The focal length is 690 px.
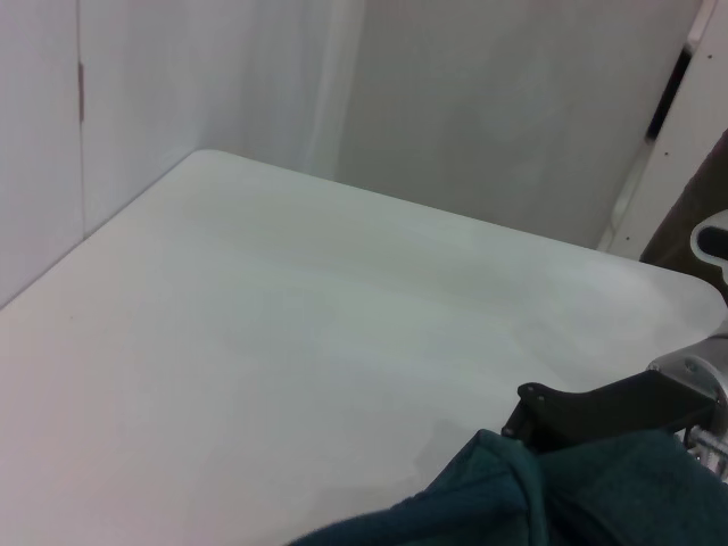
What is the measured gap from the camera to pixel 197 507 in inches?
15.39

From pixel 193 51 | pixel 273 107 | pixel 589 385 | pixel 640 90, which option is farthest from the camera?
pixel 640 90

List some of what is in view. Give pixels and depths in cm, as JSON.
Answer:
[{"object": "table", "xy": [342, 308], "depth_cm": 57.8}]

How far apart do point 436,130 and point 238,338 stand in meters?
1.165

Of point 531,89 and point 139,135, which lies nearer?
point 139,135

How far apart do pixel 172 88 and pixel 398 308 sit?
0.292 meters

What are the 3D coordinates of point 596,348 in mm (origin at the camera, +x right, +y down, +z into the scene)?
(208, 63, 605)

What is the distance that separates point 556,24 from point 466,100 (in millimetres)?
235

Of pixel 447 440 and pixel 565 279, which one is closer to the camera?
pixel 447 440

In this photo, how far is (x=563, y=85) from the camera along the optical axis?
1491mm

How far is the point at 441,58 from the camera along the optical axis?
58.96 inches

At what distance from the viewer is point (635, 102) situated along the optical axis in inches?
58.83

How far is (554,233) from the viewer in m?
1.685

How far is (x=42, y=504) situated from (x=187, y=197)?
0.359 metres

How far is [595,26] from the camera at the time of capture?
142.1 centimetres

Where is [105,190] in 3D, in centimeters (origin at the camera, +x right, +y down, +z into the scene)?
(-20.9, -7.1, 58.0)

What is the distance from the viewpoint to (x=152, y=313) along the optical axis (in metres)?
0.522

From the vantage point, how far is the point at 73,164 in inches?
20.39
